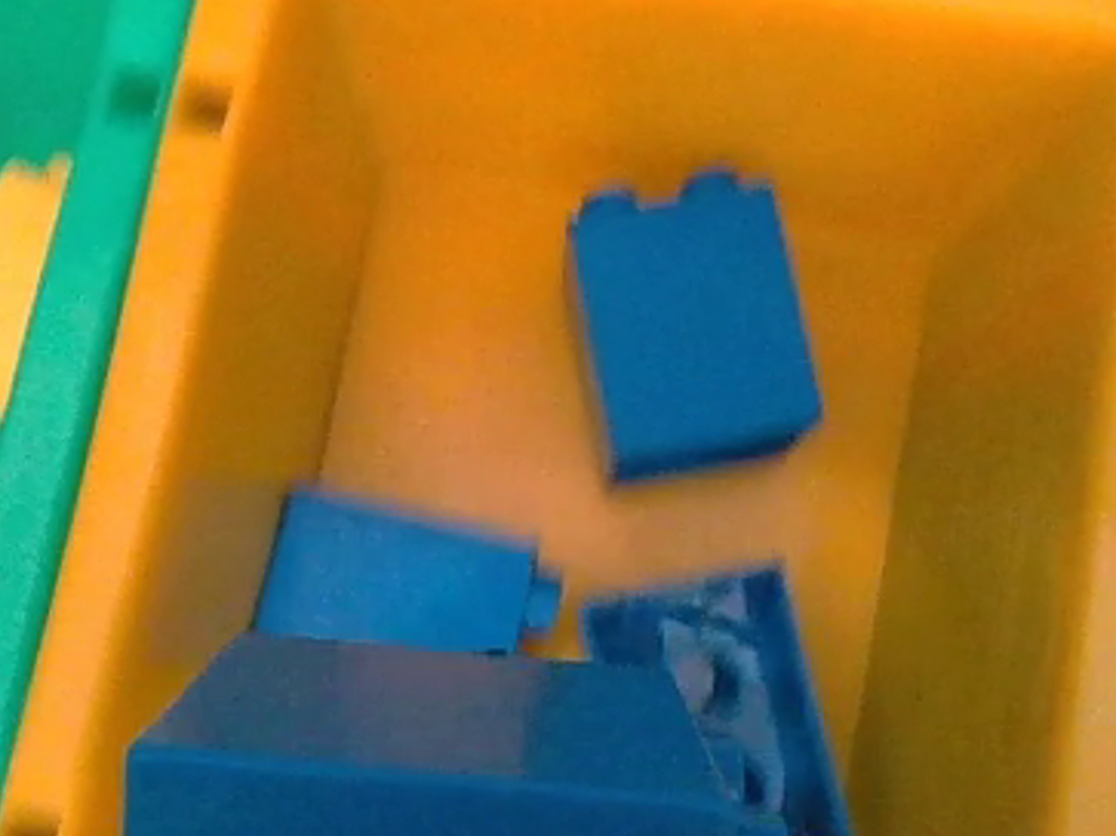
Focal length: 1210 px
will need to grip the blue lego seen at (687, 296), how wide is it
In inches, please.
=> The span of the blue lego seen at (687, 296) from edge to edge is 1.2 inches.
